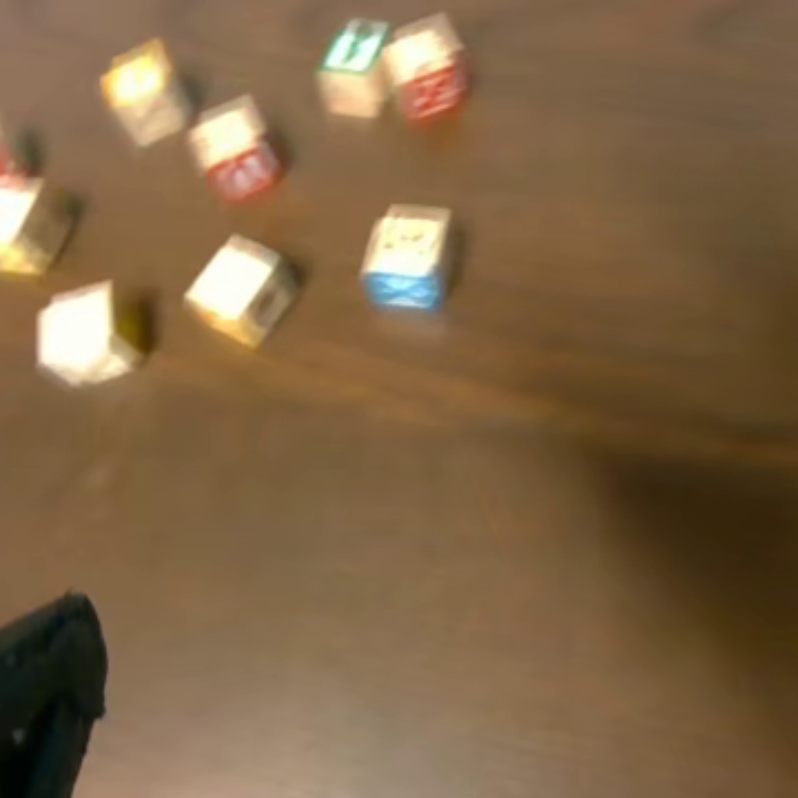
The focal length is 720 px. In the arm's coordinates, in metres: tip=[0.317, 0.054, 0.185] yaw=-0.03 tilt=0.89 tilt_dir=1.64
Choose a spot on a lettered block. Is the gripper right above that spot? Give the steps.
Lettered block: pixel (229, 142)
Going straight down, the gripper lands at: (512, 716)
Error right in the picture ≈ -0.129 m
Error up in the picture ≈ 0.258 m
Picture right, in the arm's axes = (cos(yaw), sin(yaw)) = (cos(-0.03), sin(-0.03)) = (1.000, -0.030)
Picture up, in the arm's axes = (-sin(yaw), cos(yaw)) = (0.030, 1.000)
Move = error right × picture right + error up × picture up = -0.129 × (1.000, -0.030) + 0.258 × (0.030, 1.000) = (-0.121, 0.262) m
New position = tip + move = (0.317, 0.054) + (-0.121, 0.262) = (0.196, 0.316) m
Distance to move = √((-0.121)² + 0.262²) = 0.289 m
Lined up (within 0.02 m)? 0.289 ≥ 0.02, so no
